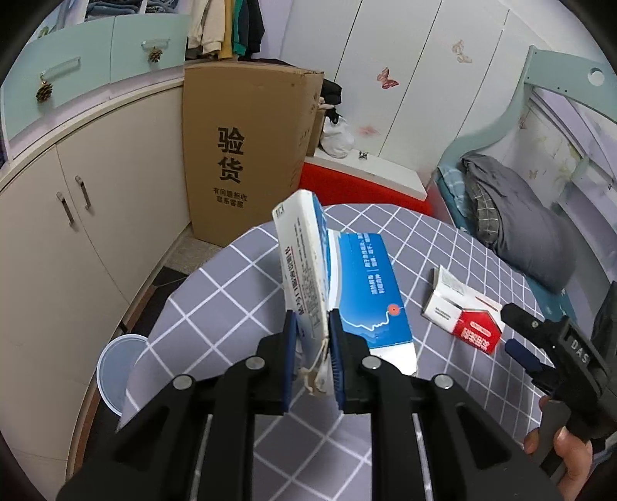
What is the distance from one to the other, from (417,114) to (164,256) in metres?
1.552

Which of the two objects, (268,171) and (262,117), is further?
(268,171)

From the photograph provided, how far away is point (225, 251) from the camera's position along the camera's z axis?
212 mm

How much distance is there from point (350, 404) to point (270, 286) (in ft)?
0.469

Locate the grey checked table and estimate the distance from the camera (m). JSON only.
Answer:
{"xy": [231, 293], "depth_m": 0.185}

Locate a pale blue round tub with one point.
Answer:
(116, 370)

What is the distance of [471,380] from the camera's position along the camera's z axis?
0.557 feet

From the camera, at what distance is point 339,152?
116.7cm

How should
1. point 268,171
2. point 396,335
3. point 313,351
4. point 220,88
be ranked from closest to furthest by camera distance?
1. point 313,351
2. point 396,335
3. point 220,88
4. point 268,171

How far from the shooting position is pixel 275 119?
0.652 metres

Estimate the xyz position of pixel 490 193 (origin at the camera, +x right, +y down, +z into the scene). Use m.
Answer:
(0.847, -0.303, 0.853)

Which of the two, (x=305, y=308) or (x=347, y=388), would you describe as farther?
(x=305, y=308)

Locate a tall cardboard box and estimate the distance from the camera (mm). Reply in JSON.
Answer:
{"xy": [239, 154], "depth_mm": 761}

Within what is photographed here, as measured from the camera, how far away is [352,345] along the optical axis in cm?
9.1

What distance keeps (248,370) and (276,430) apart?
9.0 centimetres

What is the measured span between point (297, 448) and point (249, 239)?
187mm

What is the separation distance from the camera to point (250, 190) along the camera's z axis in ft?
2.844

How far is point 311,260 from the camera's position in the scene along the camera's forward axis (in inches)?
4.61

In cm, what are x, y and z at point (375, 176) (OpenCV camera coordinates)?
(33.5, -41.9, 114.4)

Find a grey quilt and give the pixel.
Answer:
(521, 231)

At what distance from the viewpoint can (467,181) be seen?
106.2 cm
